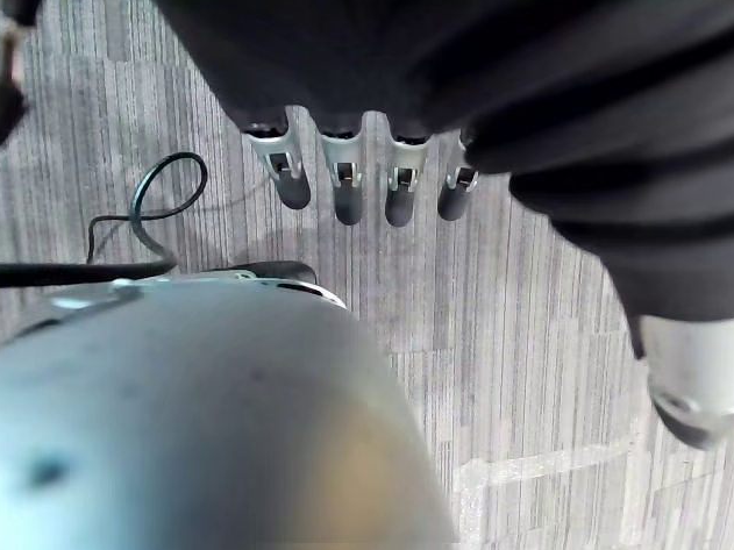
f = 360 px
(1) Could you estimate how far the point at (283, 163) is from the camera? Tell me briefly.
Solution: Maybe 13.1 centimetres.
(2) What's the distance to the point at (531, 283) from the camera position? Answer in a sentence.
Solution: I'd estimate 74.8 centimetres.
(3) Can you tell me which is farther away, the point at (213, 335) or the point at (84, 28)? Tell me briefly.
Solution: The point at (84, 28), I'd say.
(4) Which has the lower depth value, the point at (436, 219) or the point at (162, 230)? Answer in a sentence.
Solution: The point at (162, 230) is nearer the lens.
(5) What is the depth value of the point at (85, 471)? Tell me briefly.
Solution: 7.5 centimetres or so.
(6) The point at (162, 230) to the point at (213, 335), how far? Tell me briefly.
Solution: Around 51.6 centimetres, point to point.
